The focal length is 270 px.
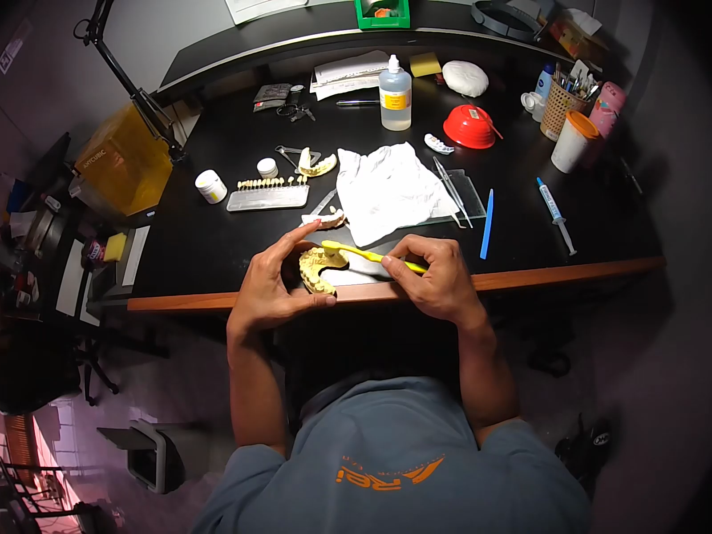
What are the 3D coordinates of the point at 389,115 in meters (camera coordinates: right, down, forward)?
(0.069, -0.297, 0.473)

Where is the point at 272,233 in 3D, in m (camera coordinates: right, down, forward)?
(-0.130, -0.053, 0.414)

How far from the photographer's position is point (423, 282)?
0.983ft

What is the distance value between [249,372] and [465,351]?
0.289 meters

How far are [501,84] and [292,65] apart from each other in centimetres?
59.4

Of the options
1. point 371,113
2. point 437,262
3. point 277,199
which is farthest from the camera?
point 371,113

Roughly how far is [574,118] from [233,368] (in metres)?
0.710

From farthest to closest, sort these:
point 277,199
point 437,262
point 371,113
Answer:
1. point 371,113
2. point 277,199
3. point 437,262

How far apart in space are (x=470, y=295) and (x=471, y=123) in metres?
0.357

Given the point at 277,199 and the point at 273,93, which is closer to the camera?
the point at 277,199

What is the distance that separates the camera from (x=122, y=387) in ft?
3.358

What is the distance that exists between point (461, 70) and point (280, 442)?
0.881 m

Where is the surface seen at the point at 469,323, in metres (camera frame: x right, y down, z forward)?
(0.134, 0.064, 0.295)

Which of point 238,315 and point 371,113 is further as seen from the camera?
point 371,113

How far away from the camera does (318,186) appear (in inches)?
17.40

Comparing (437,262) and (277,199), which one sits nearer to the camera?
(437,262)

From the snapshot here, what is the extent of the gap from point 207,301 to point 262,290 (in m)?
0.129

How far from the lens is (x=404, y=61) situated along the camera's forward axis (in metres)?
0.588

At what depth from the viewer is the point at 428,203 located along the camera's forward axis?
0.401 meters

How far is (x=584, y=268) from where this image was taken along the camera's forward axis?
0.341 meters

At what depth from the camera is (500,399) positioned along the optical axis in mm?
332

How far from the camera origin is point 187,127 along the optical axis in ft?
2.227

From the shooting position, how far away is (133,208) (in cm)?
67.6
